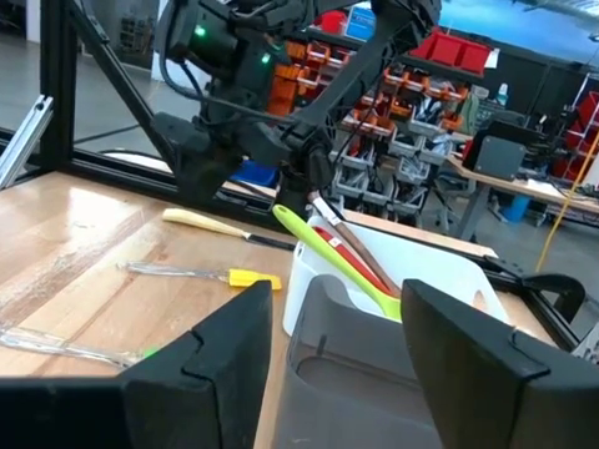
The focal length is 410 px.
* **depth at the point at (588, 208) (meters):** 2.08
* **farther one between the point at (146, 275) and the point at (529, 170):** point at (529, 170)
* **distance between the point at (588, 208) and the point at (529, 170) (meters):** 0.36
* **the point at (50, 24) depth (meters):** 0.52
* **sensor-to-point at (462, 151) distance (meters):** 2.19
